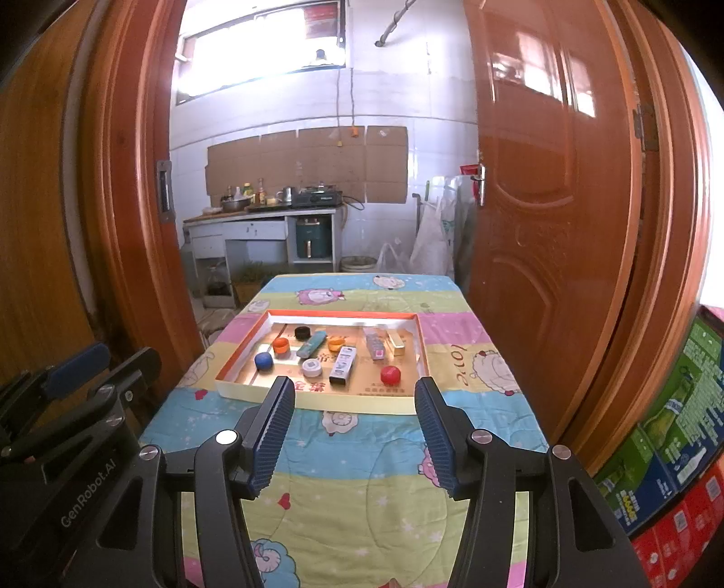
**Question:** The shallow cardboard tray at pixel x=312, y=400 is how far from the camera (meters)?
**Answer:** 0.34 meters

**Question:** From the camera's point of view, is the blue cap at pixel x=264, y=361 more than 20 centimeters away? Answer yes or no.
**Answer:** yes

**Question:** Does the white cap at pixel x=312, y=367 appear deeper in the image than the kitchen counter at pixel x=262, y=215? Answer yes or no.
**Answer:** no

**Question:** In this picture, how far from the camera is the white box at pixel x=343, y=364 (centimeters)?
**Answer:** 42 centimeters

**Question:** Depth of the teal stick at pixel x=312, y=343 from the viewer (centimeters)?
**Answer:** 46 centimeters

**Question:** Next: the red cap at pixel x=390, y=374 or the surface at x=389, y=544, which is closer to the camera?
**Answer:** the surface at x=389, y=544

